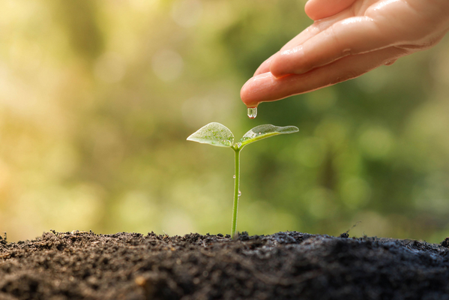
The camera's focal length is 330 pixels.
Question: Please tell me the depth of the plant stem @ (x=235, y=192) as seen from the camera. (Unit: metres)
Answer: 0.15 m

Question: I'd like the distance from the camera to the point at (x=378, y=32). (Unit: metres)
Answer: 0.15 m

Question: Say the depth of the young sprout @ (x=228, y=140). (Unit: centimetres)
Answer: 15 cm

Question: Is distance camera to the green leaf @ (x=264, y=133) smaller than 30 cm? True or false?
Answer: true

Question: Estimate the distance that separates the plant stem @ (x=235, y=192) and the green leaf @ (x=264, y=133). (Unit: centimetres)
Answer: 3 cm

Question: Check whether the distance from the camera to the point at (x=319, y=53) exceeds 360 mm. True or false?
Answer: false

